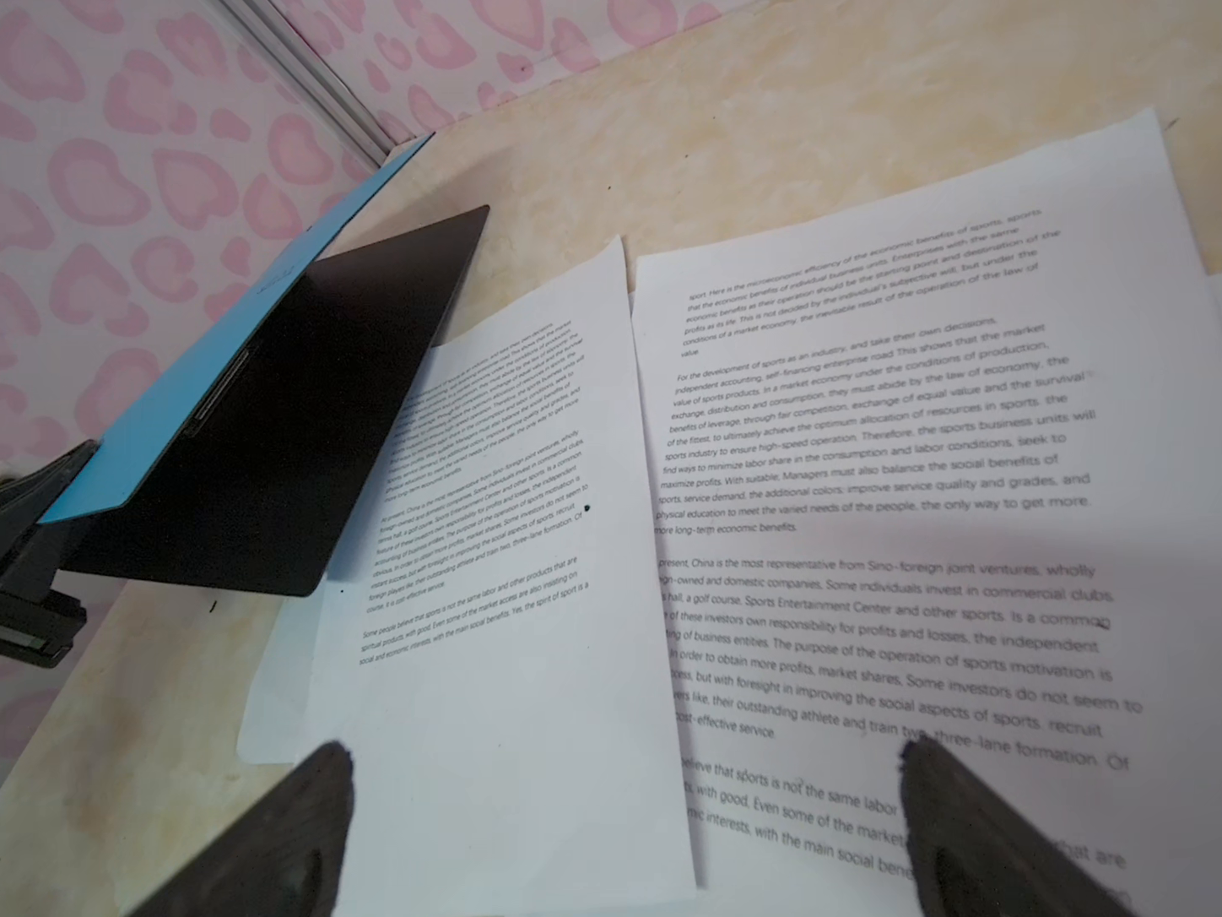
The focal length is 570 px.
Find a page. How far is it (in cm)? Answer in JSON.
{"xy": [489, 688], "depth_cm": 24.2}
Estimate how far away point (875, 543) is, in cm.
18.5
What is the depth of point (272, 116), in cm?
62.9
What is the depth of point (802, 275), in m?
0.253
